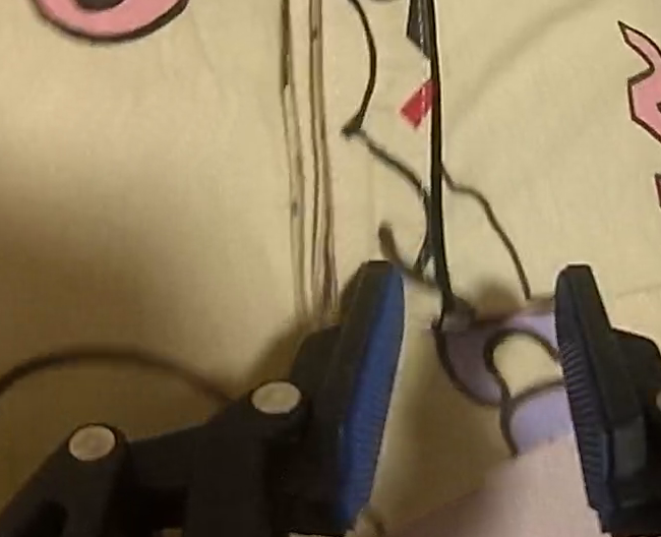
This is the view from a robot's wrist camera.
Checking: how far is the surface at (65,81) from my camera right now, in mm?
Looks like 103 millimeters.
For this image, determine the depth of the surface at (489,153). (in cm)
About 14.4 centimeters.
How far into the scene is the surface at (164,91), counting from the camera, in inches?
The camera is 4.4 inches from the surface at (164,91).
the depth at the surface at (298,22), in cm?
I'd estimate 12.4 centimeters.
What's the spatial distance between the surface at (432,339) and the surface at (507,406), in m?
approx 0.025 meters
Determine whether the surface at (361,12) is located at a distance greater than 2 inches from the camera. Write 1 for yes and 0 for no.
1
